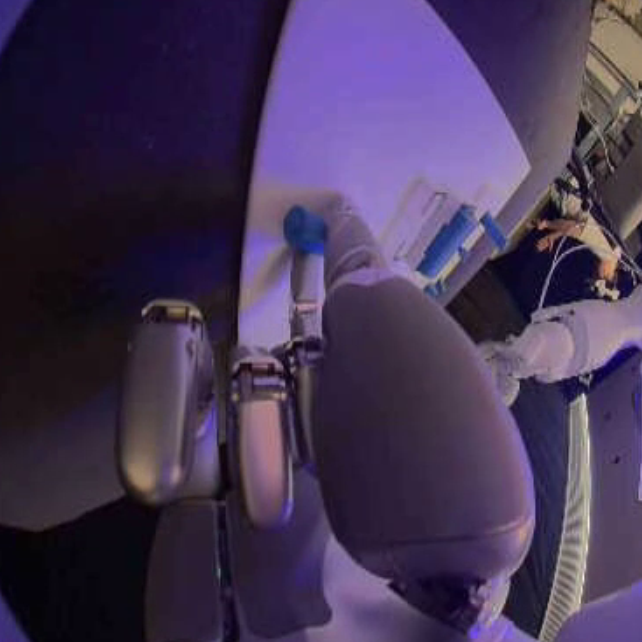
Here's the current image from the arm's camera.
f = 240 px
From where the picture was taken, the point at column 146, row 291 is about 0.089 metres away.
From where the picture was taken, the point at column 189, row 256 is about 0.093 metres away.
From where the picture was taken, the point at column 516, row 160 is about 0.190 metres away.
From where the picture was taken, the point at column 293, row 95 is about 0.065 metres away.
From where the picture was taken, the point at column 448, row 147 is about 0.123 metres away.
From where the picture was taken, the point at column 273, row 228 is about 0.105 metres away.
